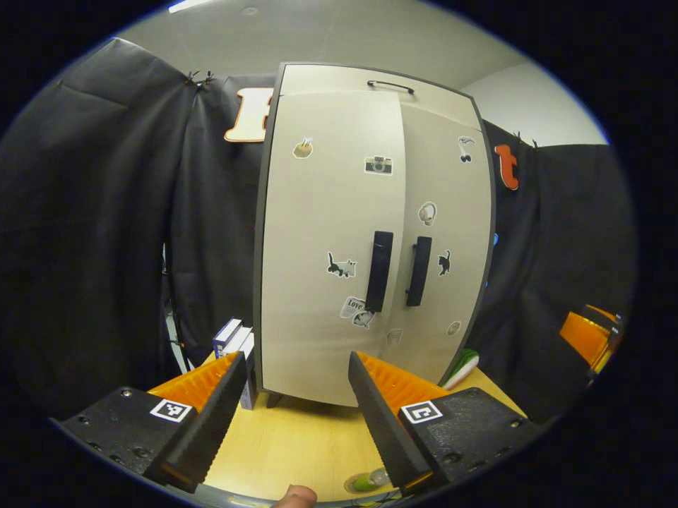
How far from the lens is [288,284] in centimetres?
40.4

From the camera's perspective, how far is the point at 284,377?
441mm

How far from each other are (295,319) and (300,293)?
0.208ft

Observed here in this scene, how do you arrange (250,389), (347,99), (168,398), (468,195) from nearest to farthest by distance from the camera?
(168,398) → (347,99) → (468,195) → (250,389)

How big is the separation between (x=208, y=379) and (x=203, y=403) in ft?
0.083

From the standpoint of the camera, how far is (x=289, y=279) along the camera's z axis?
0.402 m

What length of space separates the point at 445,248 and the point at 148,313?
88.3 cm

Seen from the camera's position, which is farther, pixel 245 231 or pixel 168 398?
pixel 245 231

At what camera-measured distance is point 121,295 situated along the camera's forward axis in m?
0.401

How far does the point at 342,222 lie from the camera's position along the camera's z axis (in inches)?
14.98

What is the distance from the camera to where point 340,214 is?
1.244 ft

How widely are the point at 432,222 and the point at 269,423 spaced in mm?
684

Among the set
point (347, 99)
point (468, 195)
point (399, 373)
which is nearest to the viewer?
point (399, 373)

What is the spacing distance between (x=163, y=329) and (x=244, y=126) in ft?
3.129

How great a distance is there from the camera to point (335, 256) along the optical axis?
1.274ft

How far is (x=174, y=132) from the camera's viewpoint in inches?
20.83

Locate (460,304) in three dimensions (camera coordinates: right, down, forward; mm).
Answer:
(274, 122, 437)

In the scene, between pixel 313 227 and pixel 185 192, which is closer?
pixel 313 227

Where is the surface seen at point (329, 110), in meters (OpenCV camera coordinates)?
(-0.004, -0.318, 0.358)

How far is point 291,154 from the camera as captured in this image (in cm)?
37.5

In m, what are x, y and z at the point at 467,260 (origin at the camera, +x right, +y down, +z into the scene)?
(0.274, 0.014, 0.424)

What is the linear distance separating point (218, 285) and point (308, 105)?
750 mm

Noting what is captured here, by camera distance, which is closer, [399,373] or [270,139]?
[399,373]
